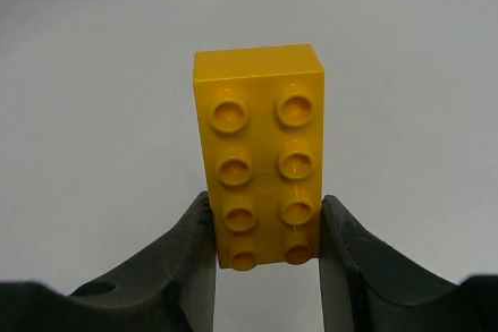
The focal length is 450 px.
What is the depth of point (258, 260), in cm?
12.8
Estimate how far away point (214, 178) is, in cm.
11.5
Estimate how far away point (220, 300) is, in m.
0.345
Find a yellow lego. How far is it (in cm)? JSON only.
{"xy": [259, 95], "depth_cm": 10.6}
